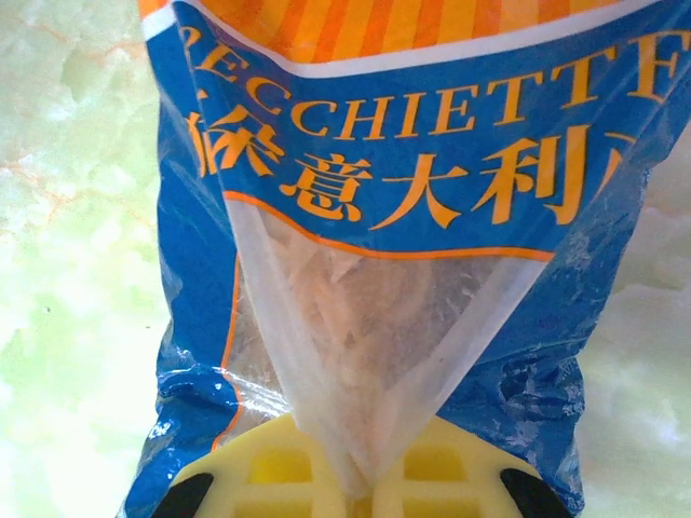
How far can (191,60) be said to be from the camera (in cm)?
11.2

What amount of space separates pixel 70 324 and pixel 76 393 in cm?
2.8

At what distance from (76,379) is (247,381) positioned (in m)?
0.099

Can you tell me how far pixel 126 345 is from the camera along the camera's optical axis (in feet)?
0.543

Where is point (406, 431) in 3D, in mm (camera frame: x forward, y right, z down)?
(74, 10, 30)

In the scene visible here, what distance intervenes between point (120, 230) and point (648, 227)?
200 millimetres

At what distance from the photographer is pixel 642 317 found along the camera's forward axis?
0.152 m

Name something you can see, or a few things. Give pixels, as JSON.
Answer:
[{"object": "blue-and-orange bag", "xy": [378, 205]}]

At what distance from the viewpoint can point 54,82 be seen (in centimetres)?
16.6

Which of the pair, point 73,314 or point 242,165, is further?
point 73,314

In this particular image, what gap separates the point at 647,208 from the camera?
15.1 centimetres

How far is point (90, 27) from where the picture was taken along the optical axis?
164 mm

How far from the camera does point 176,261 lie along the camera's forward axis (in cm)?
12.3

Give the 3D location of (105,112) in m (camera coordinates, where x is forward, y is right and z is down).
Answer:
(0.165, -0.096, -0.058)

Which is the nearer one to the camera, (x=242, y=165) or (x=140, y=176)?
(x=242, y=165)

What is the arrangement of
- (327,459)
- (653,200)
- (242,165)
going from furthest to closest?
(653,200) → (242,165) → (327,459)

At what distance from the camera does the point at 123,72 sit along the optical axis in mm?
164

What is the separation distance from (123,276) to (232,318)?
0.250ft
